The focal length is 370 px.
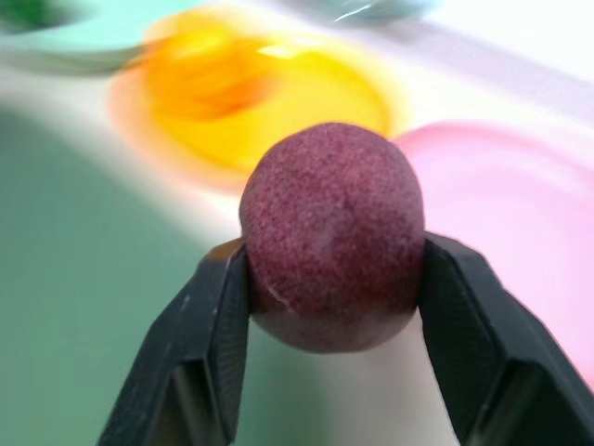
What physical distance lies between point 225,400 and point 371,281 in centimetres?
3.8

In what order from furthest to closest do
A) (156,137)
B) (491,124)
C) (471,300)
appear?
(491,124), (156,137), (471,300)

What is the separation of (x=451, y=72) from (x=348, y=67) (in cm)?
12.9

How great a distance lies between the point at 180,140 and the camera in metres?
0.234

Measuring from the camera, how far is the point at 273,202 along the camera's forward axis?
0.085 metres

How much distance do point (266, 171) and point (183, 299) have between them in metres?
0.038

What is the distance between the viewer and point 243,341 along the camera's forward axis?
0.271ft

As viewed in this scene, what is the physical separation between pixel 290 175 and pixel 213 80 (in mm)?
222

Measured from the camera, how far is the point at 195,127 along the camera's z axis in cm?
24.6

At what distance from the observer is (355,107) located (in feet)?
0.940

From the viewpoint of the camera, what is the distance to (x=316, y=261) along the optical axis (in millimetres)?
79

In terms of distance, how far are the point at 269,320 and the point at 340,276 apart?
2.1cm

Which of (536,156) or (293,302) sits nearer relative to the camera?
(293,302)

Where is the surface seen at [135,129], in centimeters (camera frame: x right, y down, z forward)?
(-10.5, -6.2, 24.3)

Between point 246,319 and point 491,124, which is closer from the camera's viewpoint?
point 246,319

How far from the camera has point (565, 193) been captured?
0.246 m

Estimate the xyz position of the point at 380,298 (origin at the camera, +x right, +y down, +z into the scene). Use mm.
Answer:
(20, 17, 82)

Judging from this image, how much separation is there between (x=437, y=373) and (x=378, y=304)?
0.020 m

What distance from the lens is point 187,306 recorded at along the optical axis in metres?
0.067

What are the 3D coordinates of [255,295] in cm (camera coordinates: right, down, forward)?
(-0.9, 1.7, 8.7)

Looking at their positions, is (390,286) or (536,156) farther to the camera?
(536,156)

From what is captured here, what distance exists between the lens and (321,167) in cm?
8.4

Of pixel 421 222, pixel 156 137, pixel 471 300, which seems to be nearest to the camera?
pixel 471 300
